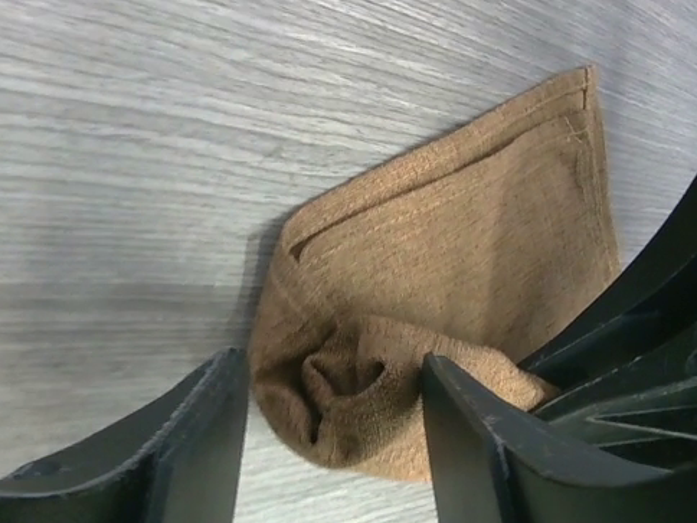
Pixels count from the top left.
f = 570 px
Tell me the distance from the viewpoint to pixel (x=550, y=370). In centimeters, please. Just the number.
20.9
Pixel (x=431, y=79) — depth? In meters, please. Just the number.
0.208
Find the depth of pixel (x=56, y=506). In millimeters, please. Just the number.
47
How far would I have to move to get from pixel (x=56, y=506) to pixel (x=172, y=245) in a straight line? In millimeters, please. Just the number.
114
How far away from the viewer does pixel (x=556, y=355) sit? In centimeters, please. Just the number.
20.8
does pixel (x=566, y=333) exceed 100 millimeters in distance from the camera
yes
